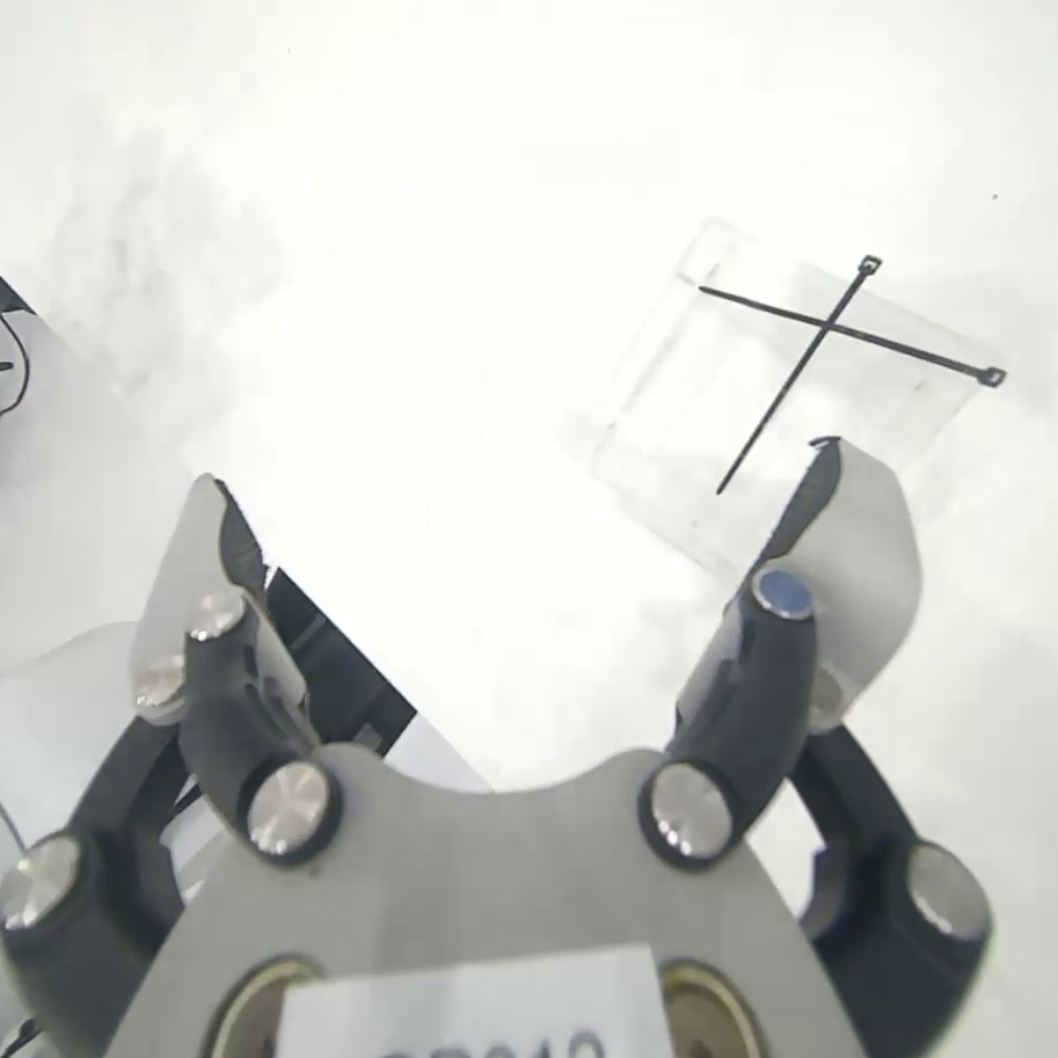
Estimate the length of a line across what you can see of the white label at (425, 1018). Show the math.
True size ≈ 3.3 cm
Edges: (282, 1018), (664, 1018)
Size in the image = 664 - 282 = 382 px
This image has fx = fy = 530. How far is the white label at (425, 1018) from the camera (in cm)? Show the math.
Distance from the camera = focal length * true size / size in the image = 530 * 3.3 / 382 = 4.6 cm
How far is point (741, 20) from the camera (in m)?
0.195
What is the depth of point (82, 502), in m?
1.831
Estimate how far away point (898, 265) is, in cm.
18.4
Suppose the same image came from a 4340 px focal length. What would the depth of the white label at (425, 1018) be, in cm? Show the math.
Distance from the camera = focal length * true size / size in the image = 4340 * 3.3 / 382 = 37.5 cm
